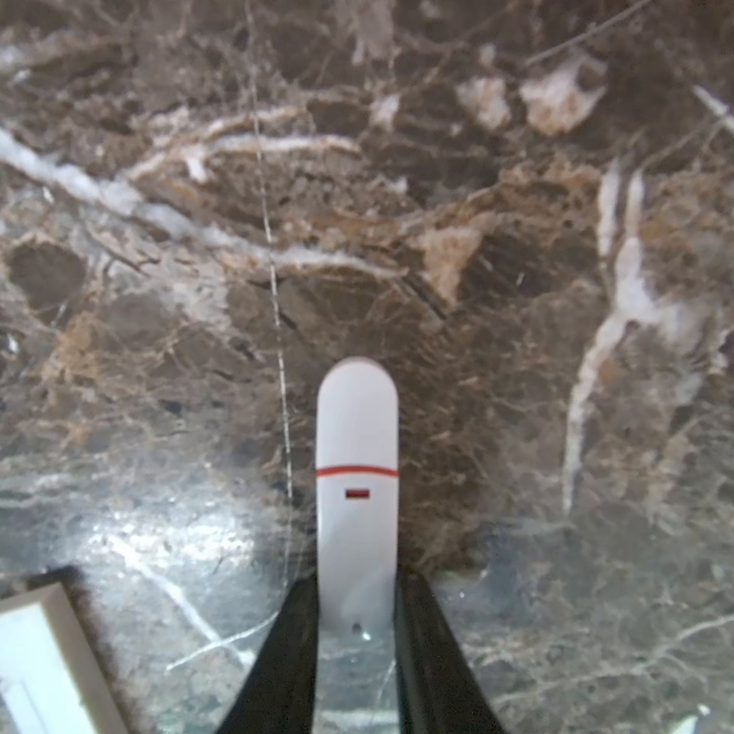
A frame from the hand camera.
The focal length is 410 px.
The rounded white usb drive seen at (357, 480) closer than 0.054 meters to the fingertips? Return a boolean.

True

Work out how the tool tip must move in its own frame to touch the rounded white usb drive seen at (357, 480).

Left: 0.001 meters / up: 0.028 meters / forward: 0.005 meters

